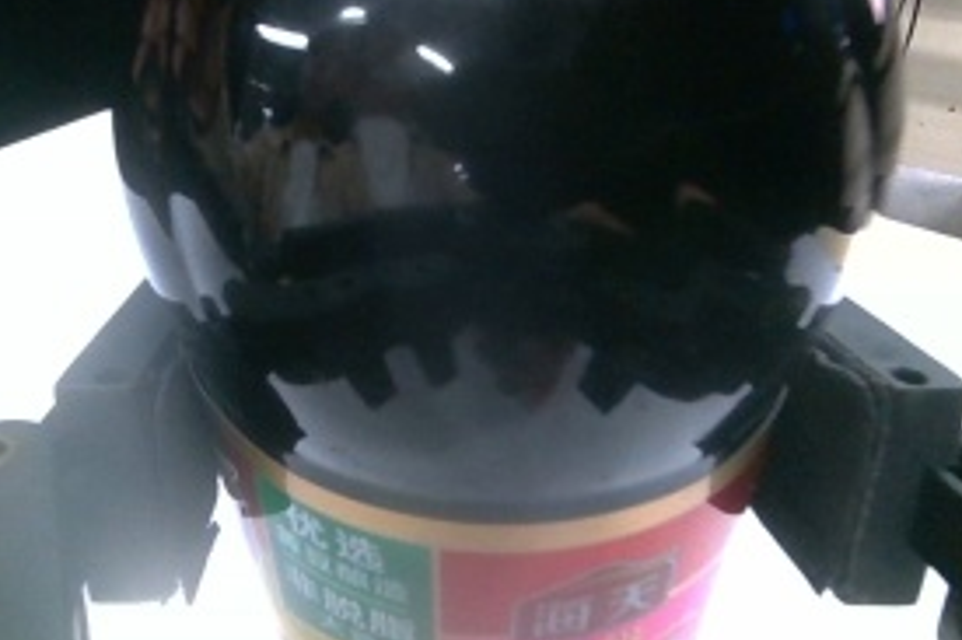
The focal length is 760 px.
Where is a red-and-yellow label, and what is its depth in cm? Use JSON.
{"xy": [411, 592], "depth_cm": 6.7}
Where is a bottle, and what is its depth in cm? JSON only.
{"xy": [508, 120], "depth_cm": 4.6}
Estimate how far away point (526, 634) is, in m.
0.069
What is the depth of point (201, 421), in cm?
8.1
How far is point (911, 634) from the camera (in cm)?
17.7
